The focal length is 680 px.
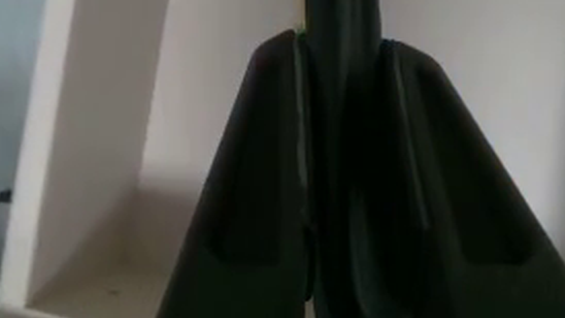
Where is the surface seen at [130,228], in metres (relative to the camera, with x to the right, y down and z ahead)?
(-0.114, 0.050, 0.522)

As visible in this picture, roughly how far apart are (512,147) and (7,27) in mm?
779

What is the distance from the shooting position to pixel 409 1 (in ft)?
1.654

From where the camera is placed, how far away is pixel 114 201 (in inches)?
19.12

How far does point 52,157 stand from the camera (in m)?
0.395

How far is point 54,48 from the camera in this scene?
0.387 m

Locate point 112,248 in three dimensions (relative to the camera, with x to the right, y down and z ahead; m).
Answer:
(-0.121, 0.062, 0.496)

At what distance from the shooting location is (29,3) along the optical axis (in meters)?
0.974

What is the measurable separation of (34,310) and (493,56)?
0.354 meters

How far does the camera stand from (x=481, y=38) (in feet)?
1.627

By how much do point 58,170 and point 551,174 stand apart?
0.340 metres

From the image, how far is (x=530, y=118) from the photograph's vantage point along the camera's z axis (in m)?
0.493

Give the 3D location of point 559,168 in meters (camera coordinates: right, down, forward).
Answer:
(0.201, 0.006, 0.490)

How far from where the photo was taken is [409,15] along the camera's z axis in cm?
50.2

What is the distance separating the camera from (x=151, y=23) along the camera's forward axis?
490mm
